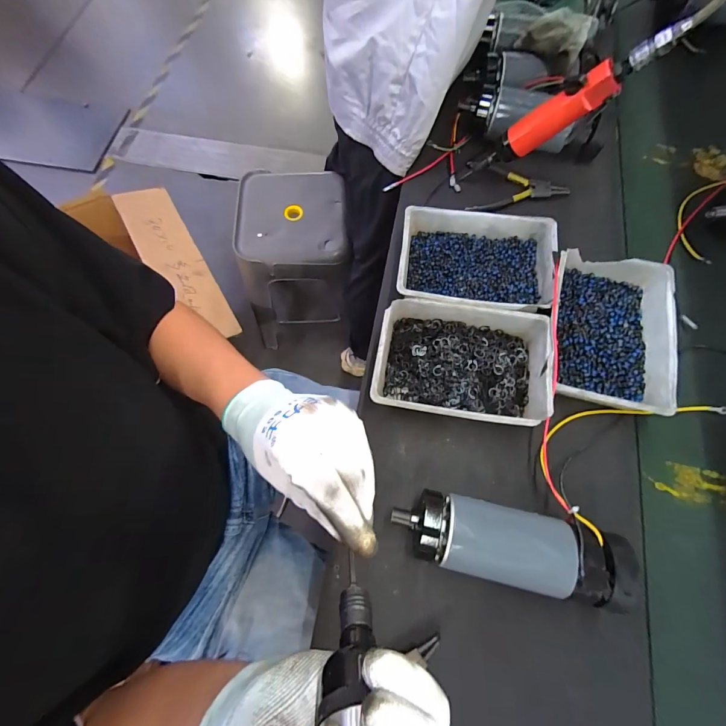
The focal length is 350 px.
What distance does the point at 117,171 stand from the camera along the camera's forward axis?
1586mm

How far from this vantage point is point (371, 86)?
1.673ft

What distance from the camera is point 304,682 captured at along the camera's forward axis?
0.573 feet

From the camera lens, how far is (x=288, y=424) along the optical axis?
0.791 ft

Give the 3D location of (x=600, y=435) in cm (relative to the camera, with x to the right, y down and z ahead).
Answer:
(29.5, 9.0, 43.6)

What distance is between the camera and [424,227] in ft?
1.707

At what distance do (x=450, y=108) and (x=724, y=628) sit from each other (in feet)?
2.738

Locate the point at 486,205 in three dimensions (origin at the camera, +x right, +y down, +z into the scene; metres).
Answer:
(0.194, -0.247, 0.551)

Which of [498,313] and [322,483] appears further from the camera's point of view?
[498,313]

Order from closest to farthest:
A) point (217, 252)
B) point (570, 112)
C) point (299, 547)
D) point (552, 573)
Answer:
point (552, 573) < point (570, 112) < point (299, 547) < point (217, 252)

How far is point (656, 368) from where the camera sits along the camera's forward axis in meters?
0.436

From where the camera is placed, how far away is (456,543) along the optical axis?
0.356 meters

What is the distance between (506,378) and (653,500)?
0.716 feet

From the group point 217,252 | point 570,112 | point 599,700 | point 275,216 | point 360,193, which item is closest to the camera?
point 599,700

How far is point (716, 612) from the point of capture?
399 millimetres

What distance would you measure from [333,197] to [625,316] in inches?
29.05

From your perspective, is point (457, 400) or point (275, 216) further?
point (275, 216)

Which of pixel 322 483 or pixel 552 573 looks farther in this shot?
pixel 552 573

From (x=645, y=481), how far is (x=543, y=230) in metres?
0.349

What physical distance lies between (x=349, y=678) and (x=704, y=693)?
1.556ft

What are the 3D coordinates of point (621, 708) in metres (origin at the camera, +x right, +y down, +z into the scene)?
(0.267, 0.356, 0.363)

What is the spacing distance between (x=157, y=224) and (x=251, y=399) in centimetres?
100.4

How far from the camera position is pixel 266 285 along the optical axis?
0.949 meters
